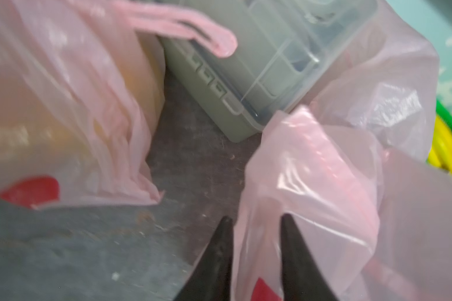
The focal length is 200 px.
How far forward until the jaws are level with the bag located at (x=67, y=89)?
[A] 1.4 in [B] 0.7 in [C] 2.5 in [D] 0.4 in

C

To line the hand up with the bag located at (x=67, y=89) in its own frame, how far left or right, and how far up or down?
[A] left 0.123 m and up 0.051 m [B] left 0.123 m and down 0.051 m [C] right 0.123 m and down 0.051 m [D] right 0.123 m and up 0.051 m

A

